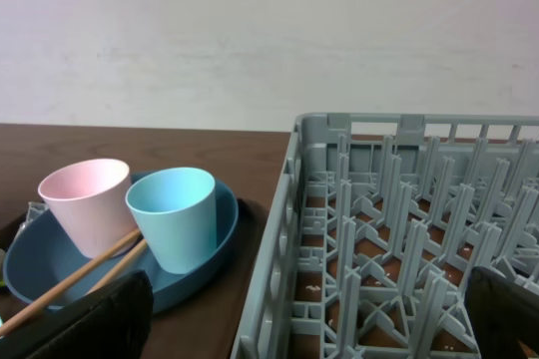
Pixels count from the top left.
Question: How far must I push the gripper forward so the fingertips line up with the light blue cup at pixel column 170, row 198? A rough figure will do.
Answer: around 0.21 m

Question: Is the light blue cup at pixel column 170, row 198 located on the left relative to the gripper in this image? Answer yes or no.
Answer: yes

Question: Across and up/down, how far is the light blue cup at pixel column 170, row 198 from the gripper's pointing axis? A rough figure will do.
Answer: left by 0.13 m, down by 0.08 m

